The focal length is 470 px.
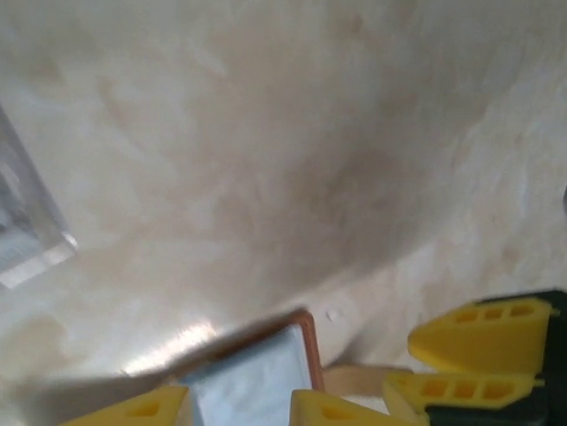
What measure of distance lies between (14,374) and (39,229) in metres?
0.058

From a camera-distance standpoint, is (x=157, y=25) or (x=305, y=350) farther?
(x=305, y=350)

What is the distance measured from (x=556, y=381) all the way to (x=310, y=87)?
0.160 meters

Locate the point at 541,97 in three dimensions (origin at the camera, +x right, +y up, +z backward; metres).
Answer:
(0.185, 0.082, -0.358)

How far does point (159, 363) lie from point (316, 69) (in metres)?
0.159

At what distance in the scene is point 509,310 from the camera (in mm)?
214

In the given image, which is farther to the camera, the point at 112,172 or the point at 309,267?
the point at 309,267

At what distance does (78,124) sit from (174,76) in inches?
1.76

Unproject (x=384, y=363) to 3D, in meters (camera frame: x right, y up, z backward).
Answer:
(0.063, -0.095, -0.296)

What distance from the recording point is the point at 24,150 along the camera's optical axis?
0.163m

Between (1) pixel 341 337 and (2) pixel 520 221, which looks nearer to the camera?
(1) pixel 341 337

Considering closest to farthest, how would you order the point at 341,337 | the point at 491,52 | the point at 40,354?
the point at 40,354 < the point at 341,337 < the point at 491,52

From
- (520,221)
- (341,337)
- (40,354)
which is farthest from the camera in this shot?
(520,221)

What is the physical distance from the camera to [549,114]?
1.206 feet

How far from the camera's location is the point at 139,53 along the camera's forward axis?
184 mm

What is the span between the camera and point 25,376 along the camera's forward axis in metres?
0.171

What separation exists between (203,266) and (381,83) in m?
0.140

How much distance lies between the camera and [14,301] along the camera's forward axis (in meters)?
0.166

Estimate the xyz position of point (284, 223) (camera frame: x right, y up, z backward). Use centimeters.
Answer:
(0.0, -0.6, -23.6)

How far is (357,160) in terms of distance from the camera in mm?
260

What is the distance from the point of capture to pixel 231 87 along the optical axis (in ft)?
0.688

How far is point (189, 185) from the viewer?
8.00 inches

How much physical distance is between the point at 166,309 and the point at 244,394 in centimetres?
5.7
